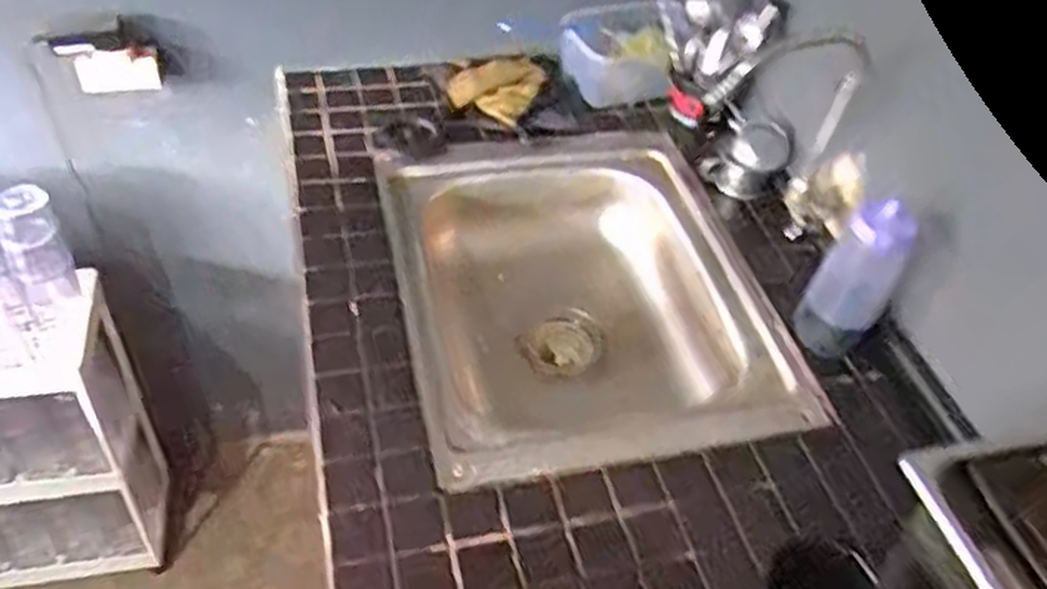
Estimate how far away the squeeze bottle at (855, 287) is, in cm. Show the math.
Opposite edges: (902, 202), (813, 353)
True size ≈ 17.7 cm
Apparent size = √((902 - 813)² + (353 - 202)²) = 175 px
Focal length ≈ 850 px
Distance from the camera = focal length · true size / apparent size = 850 · 17.7 / 175 = 86.0 cm
